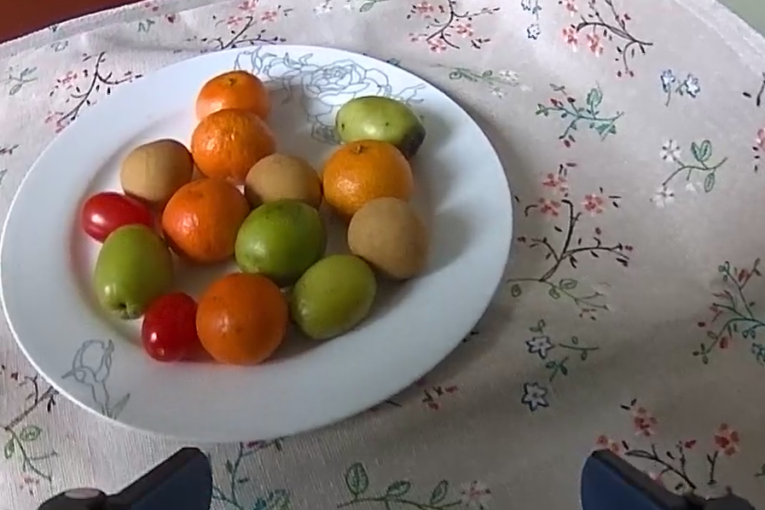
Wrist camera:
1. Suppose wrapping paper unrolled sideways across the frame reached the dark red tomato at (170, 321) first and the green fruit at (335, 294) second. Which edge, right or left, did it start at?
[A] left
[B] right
A
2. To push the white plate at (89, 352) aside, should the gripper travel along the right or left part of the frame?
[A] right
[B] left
B
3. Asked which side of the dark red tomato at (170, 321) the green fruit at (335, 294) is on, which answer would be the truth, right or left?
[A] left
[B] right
B
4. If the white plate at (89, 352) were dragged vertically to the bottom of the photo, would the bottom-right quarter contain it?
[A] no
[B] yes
A
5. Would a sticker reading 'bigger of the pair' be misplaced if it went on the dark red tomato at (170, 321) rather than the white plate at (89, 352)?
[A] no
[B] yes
B
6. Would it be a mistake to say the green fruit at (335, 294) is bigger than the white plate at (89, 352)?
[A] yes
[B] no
A
